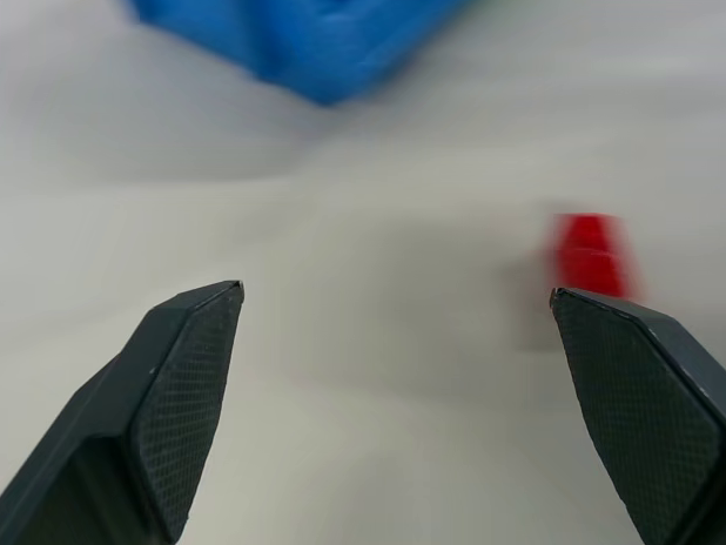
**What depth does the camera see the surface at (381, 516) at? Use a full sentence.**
From where the picture was taken, the surface at (381, 516) is about 3.9 inches away.

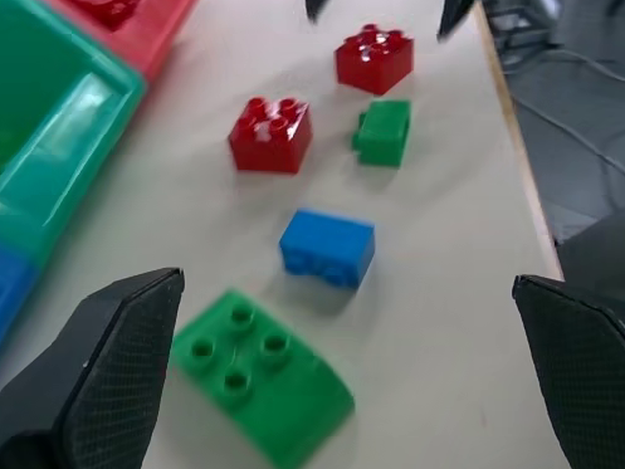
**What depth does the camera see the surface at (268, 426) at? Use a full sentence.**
From where the picture was taken, the surface at (268, 426) is about 5.4 inches away.

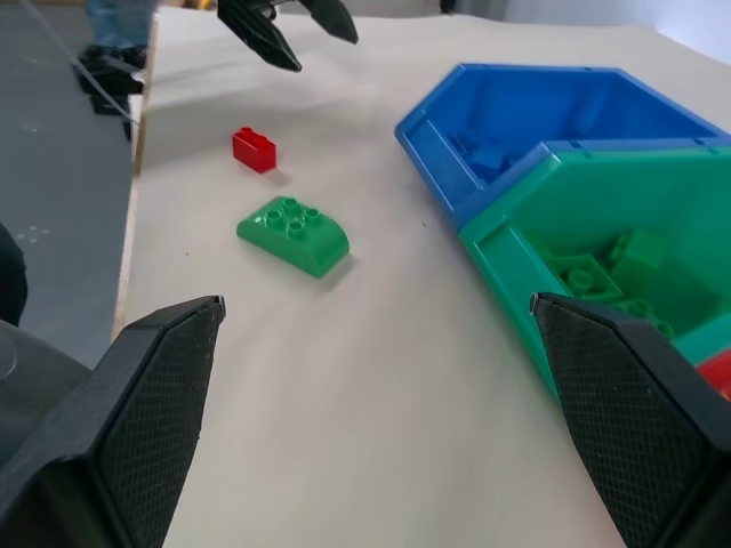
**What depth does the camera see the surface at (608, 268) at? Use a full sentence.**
From where the picture was taken, the surface at (608, 268) is about 10.1 inches away.

